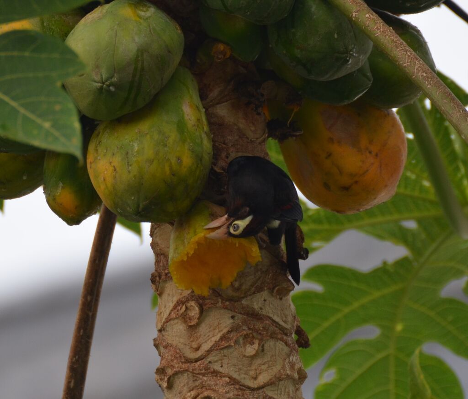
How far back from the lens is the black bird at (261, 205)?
approximately 128 centimeters

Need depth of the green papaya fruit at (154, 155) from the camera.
approximately 125 centimeters

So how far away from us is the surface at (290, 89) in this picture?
approximately 143 centimeters

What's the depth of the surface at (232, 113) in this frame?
approximately 139 centimeters

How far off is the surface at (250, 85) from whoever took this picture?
approximately 139 centimeters

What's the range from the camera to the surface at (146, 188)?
approximately 125 centimeters

